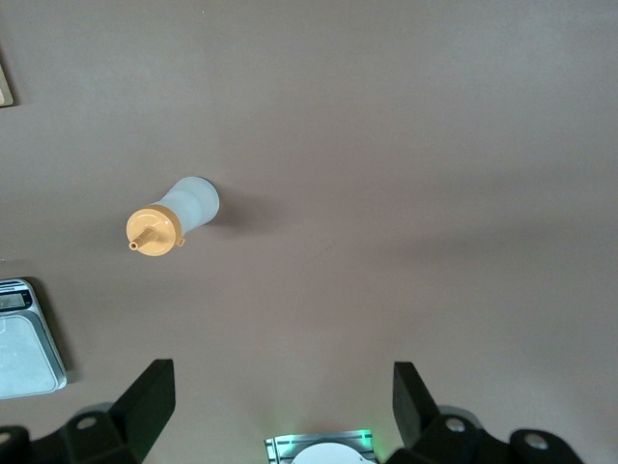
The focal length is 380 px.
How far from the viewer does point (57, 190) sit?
21.46 inches

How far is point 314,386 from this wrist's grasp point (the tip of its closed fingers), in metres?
0.52

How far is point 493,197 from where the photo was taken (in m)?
0.54

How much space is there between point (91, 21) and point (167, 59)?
10.4 centimetres

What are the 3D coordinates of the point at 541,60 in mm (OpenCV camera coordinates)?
(302, -227, 486)

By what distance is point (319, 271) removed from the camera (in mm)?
579

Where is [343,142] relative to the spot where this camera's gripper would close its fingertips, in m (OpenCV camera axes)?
(0.055, -0.186, 0.356)

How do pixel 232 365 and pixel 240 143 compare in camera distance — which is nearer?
pixel 240 143

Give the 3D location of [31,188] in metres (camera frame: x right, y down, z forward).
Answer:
(-0.412, -0.067, 0.544)

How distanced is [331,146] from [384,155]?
0.248ft

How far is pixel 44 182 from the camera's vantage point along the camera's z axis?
54.1 cm

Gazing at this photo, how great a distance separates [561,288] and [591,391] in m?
0.21

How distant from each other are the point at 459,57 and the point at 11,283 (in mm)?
729

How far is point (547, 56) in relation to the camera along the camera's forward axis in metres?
0.48

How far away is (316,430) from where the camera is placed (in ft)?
2.21

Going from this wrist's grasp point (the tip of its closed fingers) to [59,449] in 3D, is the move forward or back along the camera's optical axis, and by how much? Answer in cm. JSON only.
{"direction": "back", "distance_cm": 6.8}

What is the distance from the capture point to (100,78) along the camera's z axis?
1.634 ft

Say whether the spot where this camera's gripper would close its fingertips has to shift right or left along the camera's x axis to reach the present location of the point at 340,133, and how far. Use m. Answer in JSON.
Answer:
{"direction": "right", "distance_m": 0.051}

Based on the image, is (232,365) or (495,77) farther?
(232,365)

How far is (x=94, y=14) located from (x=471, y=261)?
624 millimetres

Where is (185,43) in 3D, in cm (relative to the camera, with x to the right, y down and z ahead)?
(-16.4, -24.9, 48.4)

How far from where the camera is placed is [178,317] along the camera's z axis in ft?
1.99

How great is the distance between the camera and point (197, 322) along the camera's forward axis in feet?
2.00

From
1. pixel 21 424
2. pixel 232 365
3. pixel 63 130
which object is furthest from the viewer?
pixel 21 424

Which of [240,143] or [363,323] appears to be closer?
[240,143]

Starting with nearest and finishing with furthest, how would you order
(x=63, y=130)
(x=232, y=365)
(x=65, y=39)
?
(x=65, y=39) → (x=63, y=130) → (x=232, y=365)

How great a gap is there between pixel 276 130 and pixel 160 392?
1.410 ft
